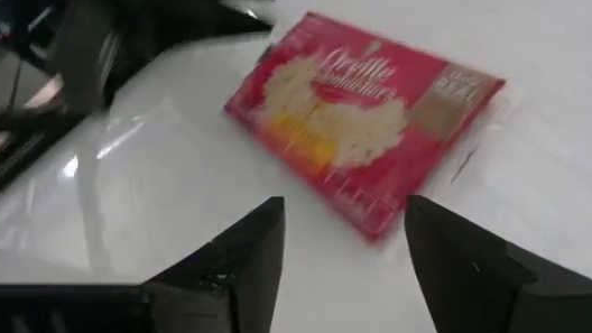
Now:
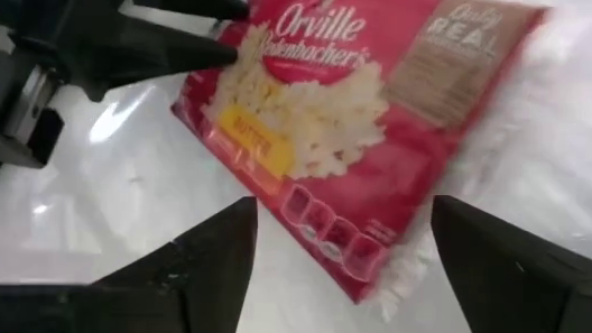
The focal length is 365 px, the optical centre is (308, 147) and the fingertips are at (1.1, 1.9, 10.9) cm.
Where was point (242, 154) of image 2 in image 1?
[291, 146]
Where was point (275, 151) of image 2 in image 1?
[321, 147]
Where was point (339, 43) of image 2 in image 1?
[374, 81]
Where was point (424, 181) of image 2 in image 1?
[424, 172]
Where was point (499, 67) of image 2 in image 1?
[474, 110]
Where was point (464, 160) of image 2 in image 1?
[450, 160]
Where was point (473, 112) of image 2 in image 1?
[458, 134]
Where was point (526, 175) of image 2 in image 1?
[489, 169]
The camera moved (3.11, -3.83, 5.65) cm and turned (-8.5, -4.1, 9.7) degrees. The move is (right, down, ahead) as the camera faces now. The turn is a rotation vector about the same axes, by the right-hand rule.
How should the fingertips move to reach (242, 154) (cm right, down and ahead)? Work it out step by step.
Same point in image 1: (291, 146)
Lens distortion: small
Without the rotation = (291, 146) rotated by (8.5, 4.1, -9.7) degrees = (312, 92)
Parallax in x = 312 - 242 = 70 px
Pixels from centre = 312 - 308 = 4 px
Depth = (focal length · move right - pixels from centre · move ahead) / parallax = (365 · 3.11 - 4 · 5.65) / 70 = (1135.15 - 22.6) / 70 = 1112.55 / 70 = 15.9 cm
Right of the camera = (x - centre x) · depth / focal length = (242 - 308) · 15.9 / 365 = -2.9 cm
Down from the camera = (y - centre y) · depth / focal length = (154 - 147) · 15.9 / 365 = 0.3 cm
From the fingertips = (right, down, depth) - fingertips = (-2.9, 0.3, 15.9) - (1.1, 1.9, 10.9) = (-4.0, -1.6, 5.0) cm
Between the fingers? no
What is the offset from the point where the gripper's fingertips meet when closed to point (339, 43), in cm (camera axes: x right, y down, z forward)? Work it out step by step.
Same point in image 1: (374, 81)
Lens distortion: small
Without the rotation = (374, 81) rotated by (8.5, 4.1, -9.7) degrees = (387, 9)
Parallax in x = 387 - 339 = 48 px
Pixels from centre = 387 - 308 = 79 px
Depth = (focal length · move right - pixels from centre · move ahead) / parallax = (365 · 3.11 - 79 · 5.65) / 48 = (1135.15 - 446.35) / 48 = 688.8 / 48 = 14.3 cm
Right of the camera = (x - centre x) · depth / focal length = (339 - 308) · 14.3 / 365 = 1.2 cm
Down from the camera = (y - centre y) · depth / focal length = (43 - 147) · 14.3 / 365 = -4.1 cm
From the fingertips = (right, down, depth) - fingertips = (1.2, -4.1, 14.3) - (1.1, 1.9, 10.9) = (0.1, -6.0, 3.4) cm
Between the fingers? no
